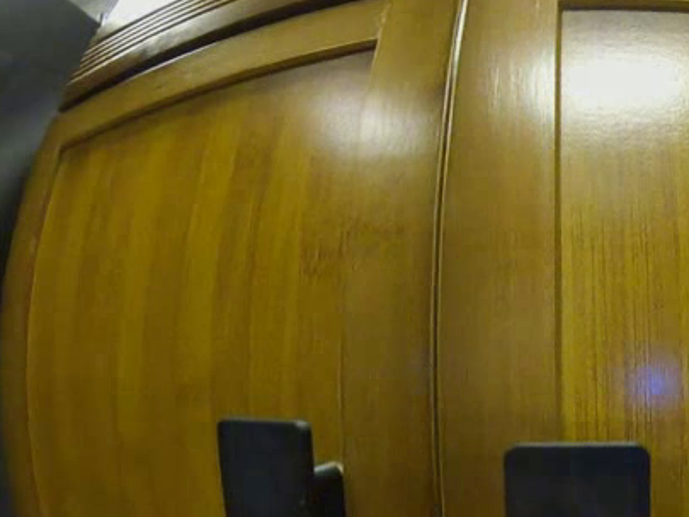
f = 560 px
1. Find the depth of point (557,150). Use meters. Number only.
0.157
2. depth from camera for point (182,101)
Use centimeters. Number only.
25.9
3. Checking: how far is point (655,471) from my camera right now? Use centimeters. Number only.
11.9
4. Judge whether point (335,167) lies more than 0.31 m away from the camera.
no
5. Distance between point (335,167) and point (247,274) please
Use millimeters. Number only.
55
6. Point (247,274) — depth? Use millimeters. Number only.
208
